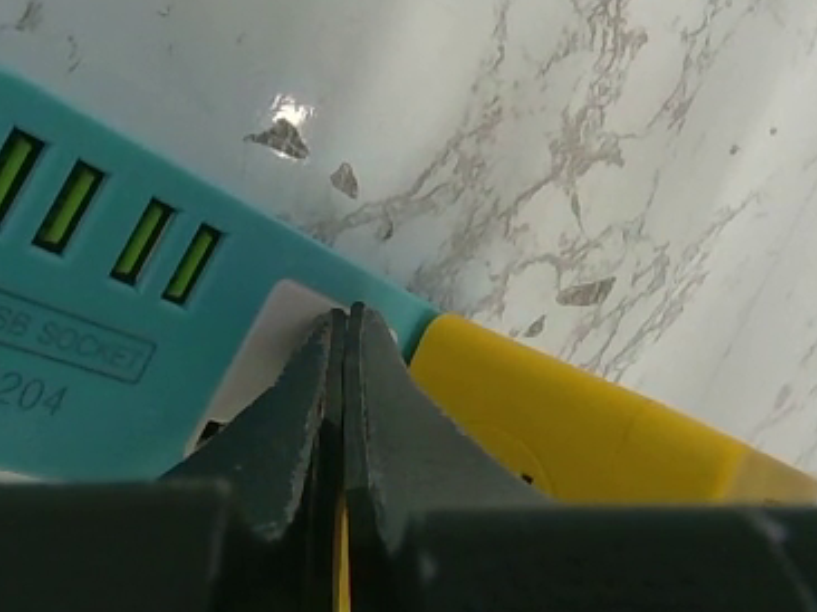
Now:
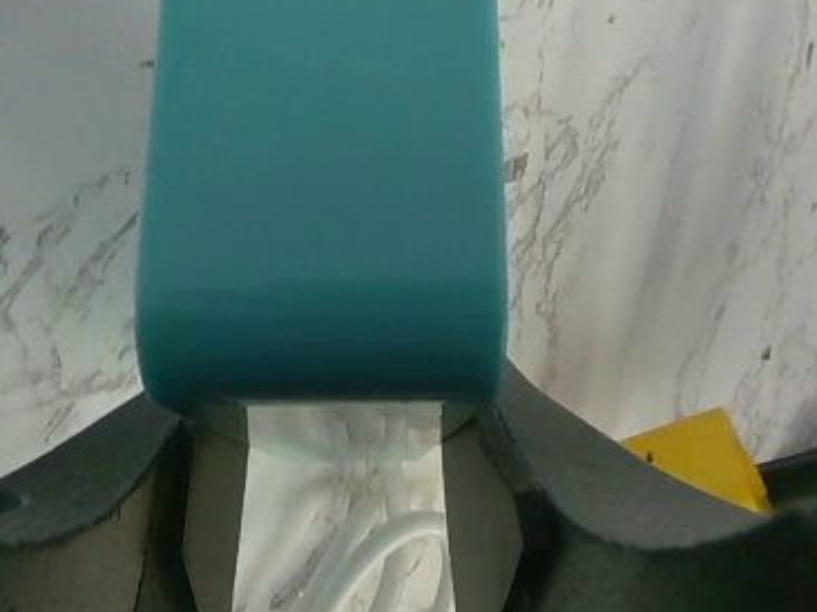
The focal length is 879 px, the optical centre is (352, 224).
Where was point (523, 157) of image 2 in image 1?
[610, 281]
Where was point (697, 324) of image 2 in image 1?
hidden
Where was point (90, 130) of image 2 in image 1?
hidden
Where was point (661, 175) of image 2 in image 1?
[737, 313]
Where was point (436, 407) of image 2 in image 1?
on the gripper
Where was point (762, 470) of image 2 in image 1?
out of view
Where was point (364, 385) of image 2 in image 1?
moved
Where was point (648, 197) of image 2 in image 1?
[718, 334]
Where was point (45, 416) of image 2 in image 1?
hidden
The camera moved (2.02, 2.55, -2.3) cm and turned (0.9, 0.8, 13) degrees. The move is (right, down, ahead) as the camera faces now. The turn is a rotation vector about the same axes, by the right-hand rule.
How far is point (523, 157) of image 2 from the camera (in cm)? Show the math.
Match in image 1: (610, 281)
Lens distortion: small
Without the rotation = (610, 281) rotated by (-0.9, -0.8, -13) degrees = (605, 237)
Parallax in x = 605 - 523 = 82 px
Pixels from centre = 605 - 352 = 253 px
Depth = (focal length * move right - pixels from centre * move ahead) / parallax = (879 * 2.02 - 253 * (-2.3)) / 82 = (1775.58 - (-581.9)) / 82 = 2357.48 / 82 = 28.7 cm
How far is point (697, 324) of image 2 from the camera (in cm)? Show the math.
Match in image 1: hidden, so can't triangulate
Depth by eye: about 41.0 cm
